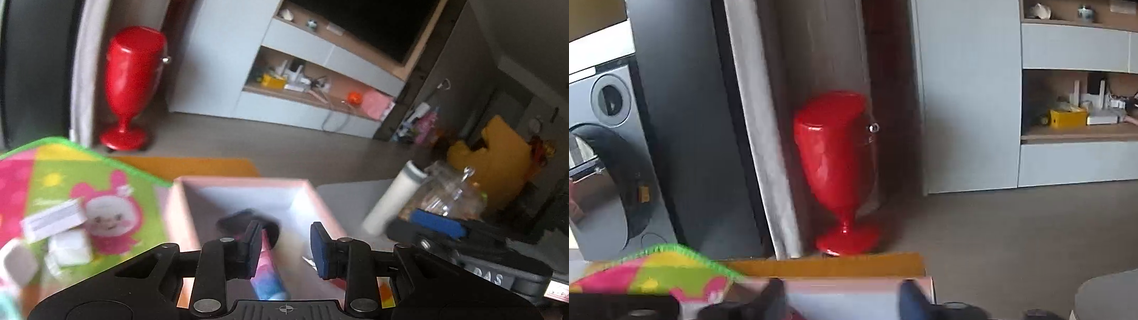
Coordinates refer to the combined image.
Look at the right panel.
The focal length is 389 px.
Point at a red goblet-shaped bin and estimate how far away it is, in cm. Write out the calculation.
Position in the image: (841, 176)
Opposite edges: (807, 180), (875, 166)
Size in the image = sqrt((875 - 807)**2 + (180 - 166)**2) = 69 px
Physical size ~ 22.5 cm
Distance from the camera = focal length * physical size / size in the image = 389 * 22.5 / 69 = 126.8 cm
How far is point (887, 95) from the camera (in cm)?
169.5
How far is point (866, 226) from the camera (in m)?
1.457
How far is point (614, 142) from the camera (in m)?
1.203
